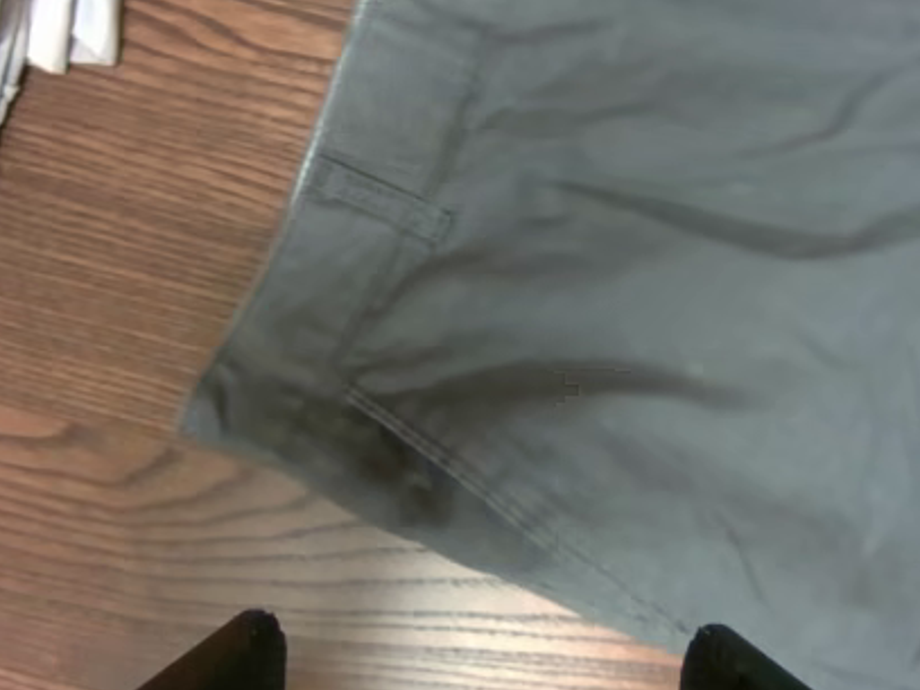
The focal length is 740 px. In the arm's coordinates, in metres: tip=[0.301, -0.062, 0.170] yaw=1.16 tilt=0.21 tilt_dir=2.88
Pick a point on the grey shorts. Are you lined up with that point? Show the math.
Grey shorts: pixel (719, 333)
Going straight down, the gripper lands at: (502, 367)
Error right in the picture: about 0.077 m
Error up in the picture: about 0.013 m
Picture right, in the arm's axes = (cos(yaw), sin(yaw)) = (cos(1.16), sin(1.16)) = (0.399, 0.917)
Picture up, in the arm's axes = (-sin(yaw), cos(yaw)) = (-0.917, 0.399)
Move = error right * picture right + error up * picture up = 0.077 * (0.399, 0.917) + 0.013 * (-0.917, 0.399) = (0.019, 0.076) m
Target = tip + move = (0.301, -0.062) + (0.019, 0.076) = (0.320, 0.014) m
Distance to move = sqrt(0.019^2 + 0.076^2) = 0.078 m
Lined up (within 0.02 m)? 0.078 >= 0.02, so no
